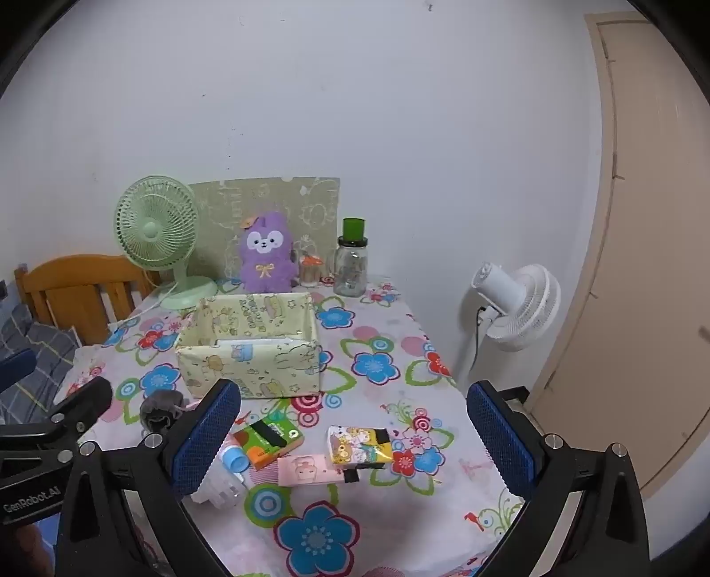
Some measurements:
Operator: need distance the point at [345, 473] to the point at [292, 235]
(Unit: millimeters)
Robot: Somewhere around 620 mm.
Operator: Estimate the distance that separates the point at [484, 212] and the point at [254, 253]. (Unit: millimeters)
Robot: Close to 696 mm.
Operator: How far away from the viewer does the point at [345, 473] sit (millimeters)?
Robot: 267 mm.
